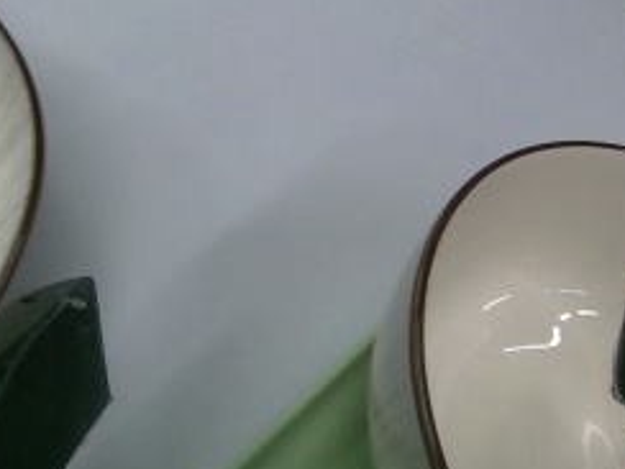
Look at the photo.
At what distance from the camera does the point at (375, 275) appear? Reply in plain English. The point at (375, 275) appears at a camera distance of 0.173 m.
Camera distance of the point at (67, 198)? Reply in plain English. The estimated depth of the point at (67, 198) from the camera is 0.160 m.
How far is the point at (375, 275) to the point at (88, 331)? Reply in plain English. In the real scene, the point at (375, 275) and the point at (88, 331) are separated by 0.105 m, point to point.
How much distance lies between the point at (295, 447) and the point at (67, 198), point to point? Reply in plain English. The vector from the point at (295, 447) to the point at (67, 198) has a length of 0.095 m.
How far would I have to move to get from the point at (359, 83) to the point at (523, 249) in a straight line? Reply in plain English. The direct distance between the point at (359, 83) and the point at (523, 249) works out to 0.100 m.
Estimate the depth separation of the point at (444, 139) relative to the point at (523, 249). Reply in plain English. The camera's distance to the point at (444, 139) is greater than its distance to the point at (523, 249) by 0.066 m.
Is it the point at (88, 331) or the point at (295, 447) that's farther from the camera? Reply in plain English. Of the point at (88, 331) and the point at (295, 447), the more remote from the camera is the point at (295, 447).
